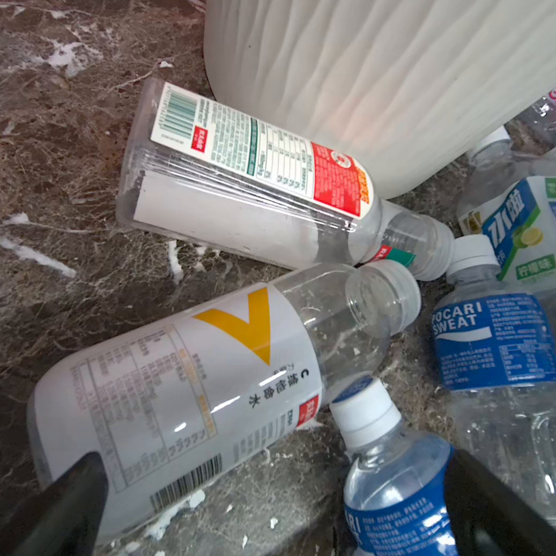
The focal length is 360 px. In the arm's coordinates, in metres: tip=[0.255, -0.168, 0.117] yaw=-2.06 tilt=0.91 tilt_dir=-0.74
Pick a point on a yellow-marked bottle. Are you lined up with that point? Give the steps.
Yellow-marked bottle: pixel (192, 377)
Spot straight below the gripper: (228, 460)
Gap right in the image ≈ -0.017 m
Gap up in the image ≈ 0.026 m
Image right, in the arm's axes = (cos(yaw), sin(yaw)) = (cos(-2.06), sin(-2.06)) = (-0.470, -0.883)
Image up, in the arm's axes = (-sin(yaw), cos(yaw)) = (0.883, -0.470)
Move = gap right × image right + gap up × image up = -0.017 × (-0.470, -0.883) + 0.026 × (0.883, -0.470) = (0.031, 0.003) m
New position = tip + move = (0.255, -0.168) + (0.031, 0.003) = (0.286, -0.165) m
Distance to move = √(0.031² + 0.003²) = 0.031 m
Lined up (within 0.02 m)? 0.031 ≥ 0.02, so no
